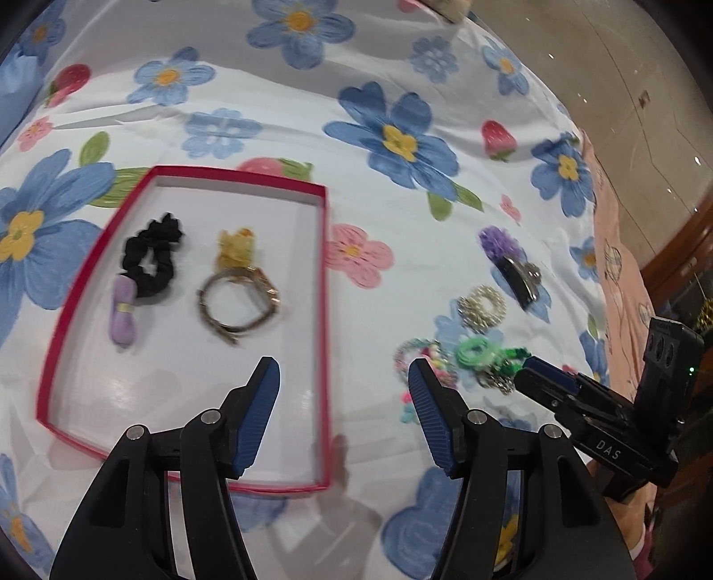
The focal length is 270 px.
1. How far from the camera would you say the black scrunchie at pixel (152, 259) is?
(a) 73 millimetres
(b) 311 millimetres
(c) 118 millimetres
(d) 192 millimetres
d
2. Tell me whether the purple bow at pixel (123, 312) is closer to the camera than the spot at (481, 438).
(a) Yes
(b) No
b
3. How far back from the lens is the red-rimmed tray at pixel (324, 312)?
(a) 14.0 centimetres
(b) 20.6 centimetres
b
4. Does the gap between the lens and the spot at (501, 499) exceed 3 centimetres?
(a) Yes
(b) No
a
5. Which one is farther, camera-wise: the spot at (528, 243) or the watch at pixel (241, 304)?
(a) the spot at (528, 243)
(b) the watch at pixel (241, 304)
a
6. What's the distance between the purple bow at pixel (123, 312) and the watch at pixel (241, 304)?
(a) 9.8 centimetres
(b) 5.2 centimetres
a
